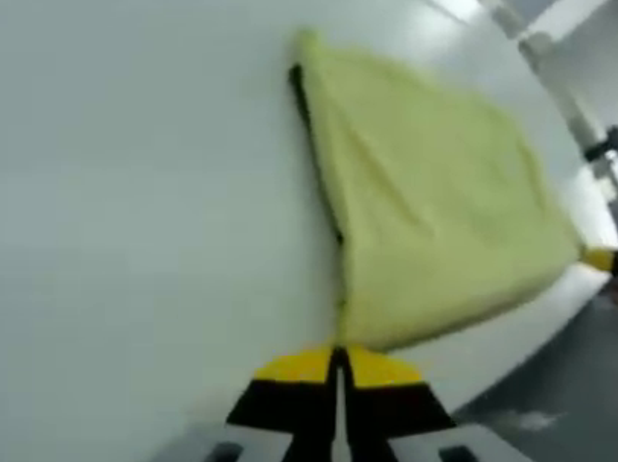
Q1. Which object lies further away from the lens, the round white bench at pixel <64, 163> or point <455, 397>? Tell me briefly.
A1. The more distant is point <455, 397>.

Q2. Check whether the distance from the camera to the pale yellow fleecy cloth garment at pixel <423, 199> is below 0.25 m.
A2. yep

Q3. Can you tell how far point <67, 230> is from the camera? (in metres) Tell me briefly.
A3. Around 0.102 m.

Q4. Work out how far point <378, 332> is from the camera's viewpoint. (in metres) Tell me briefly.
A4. About 0.142 m.

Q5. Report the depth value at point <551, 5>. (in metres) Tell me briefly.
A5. Approximately 2.427 m.

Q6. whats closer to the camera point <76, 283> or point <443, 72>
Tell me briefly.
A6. It's point <76, 283>.

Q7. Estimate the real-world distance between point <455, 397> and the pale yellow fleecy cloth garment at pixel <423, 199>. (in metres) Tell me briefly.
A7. ~0.120 m

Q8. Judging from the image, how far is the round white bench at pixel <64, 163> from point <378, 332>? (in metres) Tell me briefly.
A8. Close to 0.160 m.

